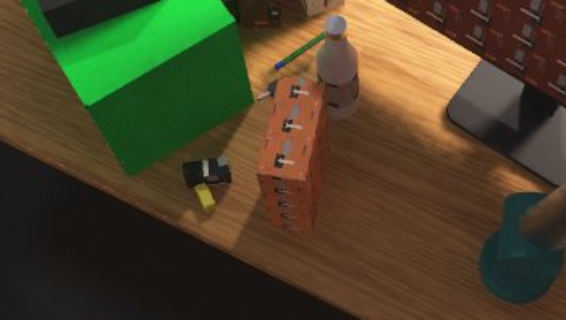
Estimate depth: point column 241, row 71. about 1.38 m
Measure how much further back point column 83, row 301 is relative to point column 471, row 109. about 0.66 m
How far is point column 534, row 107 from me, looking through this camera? about 1.43 m
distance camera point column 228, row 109 about 1.45 m
